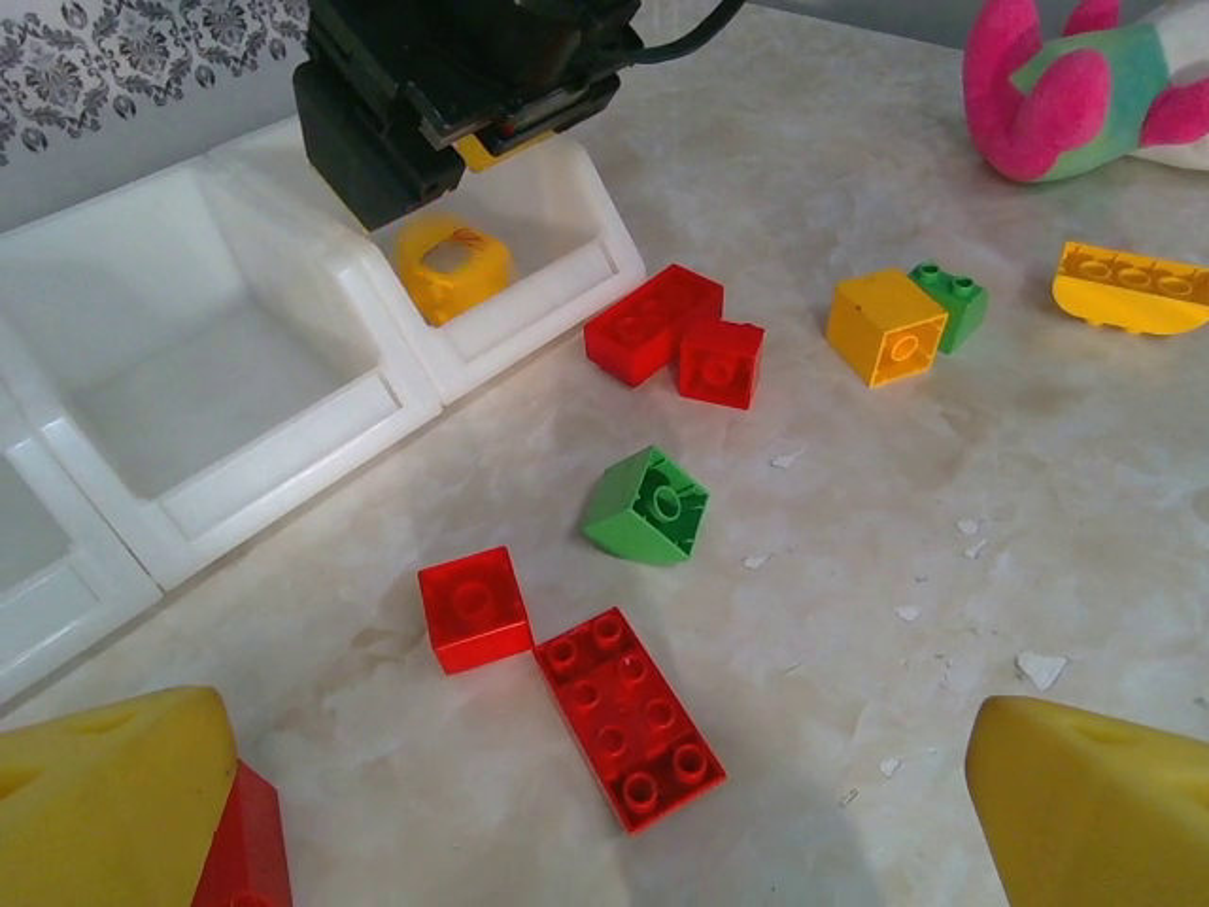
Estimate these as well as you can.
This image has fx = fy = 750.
Input: If the robot must leave behind whichever item appears nearer the top of the photo, which of the green lego at column 648, row 505 or the small green brick at column 958, row 293 does it take?
Output: the green lego
Input: From the camera's view, which side of the small green brick at column 958, row 293 should you push, left or right, to slide it toward the green lego at column 648, row 505?
Output: right
Input: Sweeping the gripper from the image's left edge toward its right edge, which object does it meet first, the small red square at column 476, row 615 or the small green brick at column 958, row 293?
Output: the small red square
